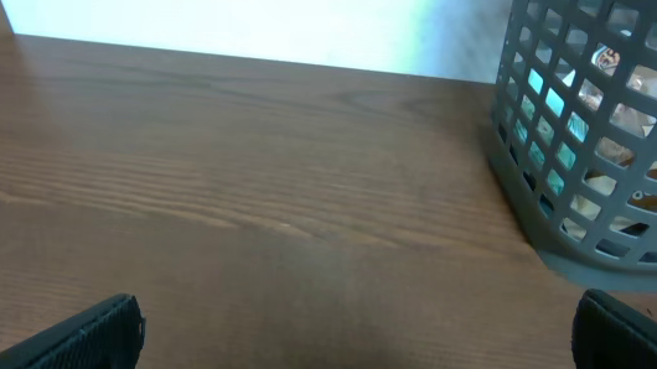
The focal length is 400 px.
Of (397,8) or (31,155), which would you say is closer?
(31,155)

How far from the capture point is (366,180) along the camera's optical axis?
1.283ft

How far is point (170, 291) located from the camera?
0.28 m

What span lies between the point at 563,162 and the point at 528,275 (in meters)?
0.09

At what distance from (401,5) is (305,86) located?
170mm

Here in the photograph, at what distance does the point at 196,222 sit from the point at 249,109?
195 millimetres

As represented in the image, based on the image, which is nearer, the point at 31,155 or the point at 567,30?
the point at 567,30

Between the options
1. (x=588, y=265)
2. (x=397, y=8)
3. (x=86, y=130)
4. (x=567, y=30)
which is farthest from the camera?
(x=397, y=8)

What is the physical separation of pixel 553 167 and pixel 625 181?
54 millimetres

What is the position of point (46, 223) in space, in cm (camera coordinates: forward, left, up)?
(32.0, 22.4, -3.1)

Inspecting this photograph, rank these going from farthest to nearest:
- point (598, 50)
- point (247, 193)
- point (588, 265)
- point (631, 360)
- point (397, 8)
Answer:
point (397, 8), point (247, 193), point (588, 265), point (598, 50), point (631, 360)

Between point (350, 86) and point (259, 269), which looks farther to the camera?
point (350, 86)

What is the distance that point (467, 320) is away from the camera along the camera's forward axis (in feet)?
0.91

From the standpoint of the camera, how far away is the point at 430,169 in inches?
16.26

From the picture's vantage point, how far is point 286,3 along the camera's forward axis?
0.55 m

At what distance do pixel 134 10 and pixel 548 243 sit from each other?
0.61m

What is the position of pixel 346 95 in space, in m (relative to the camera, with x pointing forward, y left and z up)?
(0.527, -0.024, 0.116)

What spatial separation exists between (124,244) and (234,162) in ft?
0.42

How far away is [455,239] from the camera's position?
0.34m

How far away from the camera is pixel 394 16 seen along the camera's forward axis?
1.802ft

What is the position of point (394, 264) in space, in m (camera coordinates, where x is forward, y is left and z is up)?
(0.310, -0.051, -0.061)

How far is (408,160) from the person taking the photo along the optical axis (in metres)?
0.42

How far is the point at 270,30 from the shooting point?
580 mm
